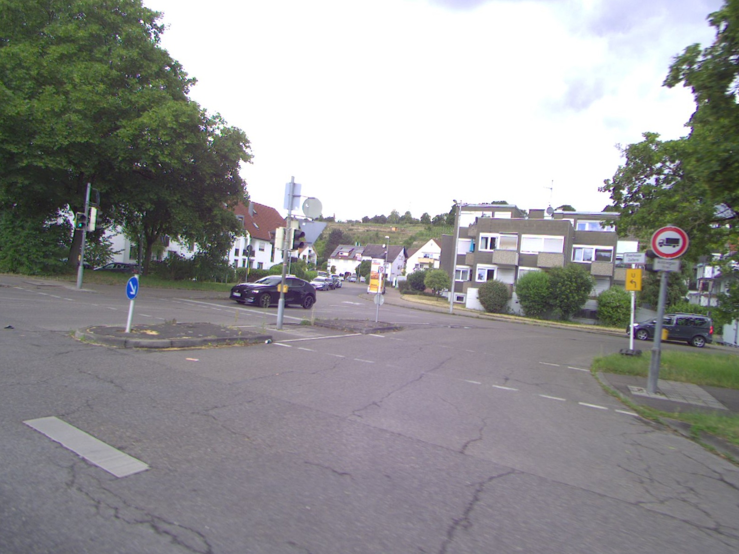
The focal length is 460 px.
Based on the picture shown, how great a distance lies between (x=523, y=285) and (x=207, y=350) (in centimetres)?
3088

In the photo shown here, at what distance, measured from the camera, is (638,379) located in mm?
10125

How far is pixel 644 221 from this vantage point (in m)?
16.1

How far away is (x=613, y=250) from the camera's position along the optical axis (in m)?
41.6

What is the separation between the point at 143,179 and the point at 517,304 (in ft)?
95.9

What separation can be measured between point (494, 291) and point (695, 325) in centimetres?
1429

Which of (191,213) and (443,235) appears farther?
(443,235)

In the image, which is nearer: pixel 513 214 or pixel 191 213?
pixel 191 213

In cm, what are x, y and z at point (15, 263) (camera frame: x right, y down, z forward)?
(-1424, -52, 1857)

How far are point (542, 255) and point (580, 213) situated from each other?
10995mm

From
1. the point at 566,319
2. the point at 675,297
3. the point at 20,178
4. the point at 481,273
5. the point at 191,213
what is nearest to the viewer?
the point at 20,178

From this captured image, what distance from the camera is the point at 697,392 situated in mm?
9102

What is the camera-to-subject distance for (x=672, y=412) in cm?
718

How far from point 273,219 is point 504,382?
68.9 meters

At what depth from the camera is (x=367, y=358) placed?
927cm

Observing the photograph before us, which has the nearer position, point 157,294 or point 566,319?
point 157,294

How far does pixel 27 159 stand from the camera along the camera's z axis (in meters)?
16.1

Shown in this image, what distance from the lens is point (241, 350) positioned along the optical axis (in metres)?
8.78

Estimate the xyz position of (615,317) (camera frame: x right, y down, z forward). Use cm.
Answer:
(1807, 288, 3309)

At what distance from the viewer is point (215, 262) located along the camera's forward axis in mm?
27726

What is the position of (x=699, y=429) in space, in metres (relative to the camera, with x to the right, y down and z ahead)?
(4.34, 1.94, 5.89)

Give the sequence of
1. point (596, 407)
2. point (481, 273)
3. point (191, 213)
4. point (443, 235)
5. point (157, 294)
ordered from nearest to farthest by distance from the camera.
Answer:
point (596, 407) < point (157, 294) < point (191, 213) < point (481, 273) < point (443, 235)

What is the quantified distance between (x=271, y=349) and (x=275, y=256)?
60.5m
